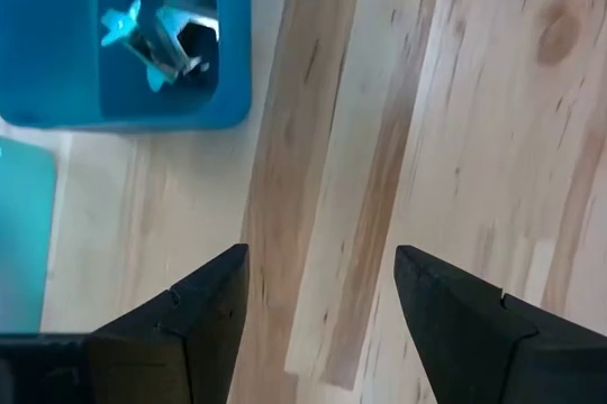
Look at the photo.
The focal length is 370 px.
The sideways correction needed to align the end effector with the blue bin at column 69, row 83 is 15.0 cm to the left.
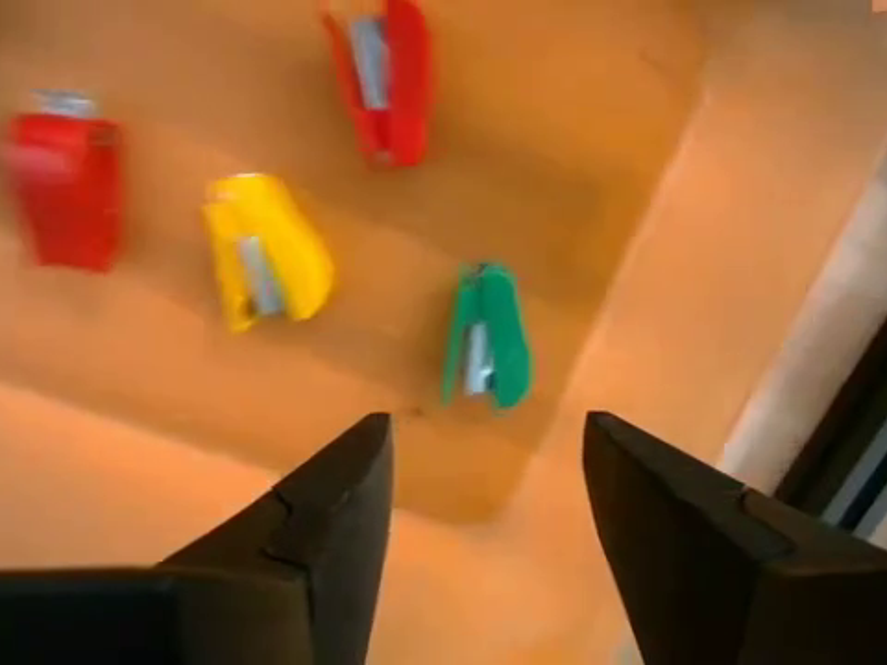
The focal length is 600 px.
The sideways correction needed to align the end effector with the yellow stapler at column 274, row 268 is 5.3 cm to the left.
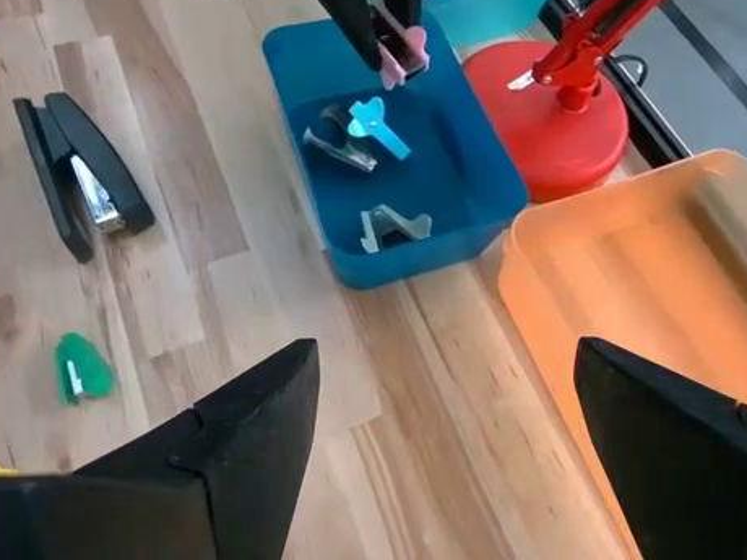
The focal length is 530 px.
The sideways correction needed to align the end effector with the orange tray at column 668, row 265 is 18.1 cm to the right.
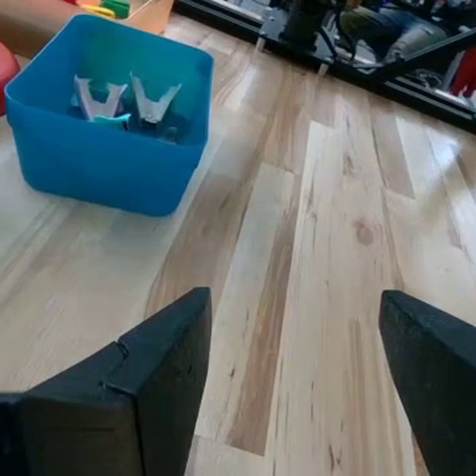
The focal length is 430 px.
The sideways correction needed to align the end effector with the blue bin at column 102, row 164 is 11.4 cm to the left.
